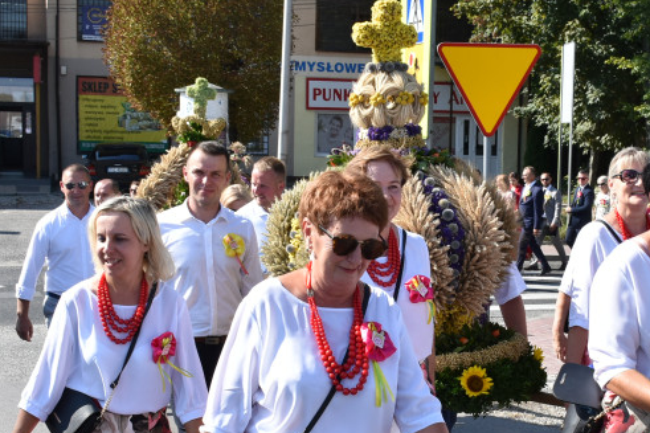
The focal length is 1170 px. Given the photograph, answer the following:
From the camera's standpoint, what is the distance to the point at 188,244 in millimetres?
6207

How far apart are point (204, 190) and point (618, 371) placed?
9.95 ft

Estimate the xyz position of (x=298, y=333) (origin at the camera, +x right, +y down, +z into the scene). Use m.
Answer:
(-0.07, 0.33, 3.30)

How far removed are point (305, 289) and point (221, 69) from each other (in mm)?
33007

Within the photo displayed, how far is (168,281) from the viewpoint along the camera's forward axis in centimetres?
457

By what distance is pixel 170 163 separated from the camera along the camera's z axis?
8503 mm

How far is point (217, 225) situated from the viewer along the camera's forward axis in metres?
6.29

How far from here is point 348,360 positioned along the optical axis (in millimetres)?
3297

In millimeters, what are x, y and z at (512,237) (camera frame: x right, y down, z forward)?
(932, 103, 5744)

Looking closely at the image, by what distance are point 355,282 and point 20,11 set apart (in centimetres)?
4114

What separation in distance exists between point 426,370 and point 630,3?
75.8 feet

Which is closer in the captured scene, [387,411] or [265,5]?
[387,411]

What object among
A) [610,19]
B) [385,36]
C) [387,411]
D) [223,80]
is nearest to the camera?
[387,411]

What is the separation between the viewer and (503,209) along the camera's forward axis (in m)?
5.82

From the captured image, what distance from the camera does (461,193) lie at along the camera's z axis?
5656 millimetres

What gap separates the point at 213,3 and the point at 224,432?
3296 centimetres

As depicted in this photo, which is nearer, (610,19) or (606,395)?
(606,395)

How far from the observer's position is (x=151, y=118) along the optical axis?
42.0 m

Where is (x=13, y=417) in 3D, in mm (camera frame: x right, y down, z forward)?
(-2357, 1537, 9066)

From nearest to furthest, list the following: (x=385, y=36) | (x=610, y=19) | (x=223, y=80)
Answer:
(x=385, y=36), (x=610, y=19), (x=223, y=80)

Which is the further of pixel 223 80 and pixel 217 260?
pixel 223 80

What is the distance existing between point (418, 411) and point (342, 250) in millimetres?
577

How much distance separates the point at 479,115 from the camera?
28.8 ft
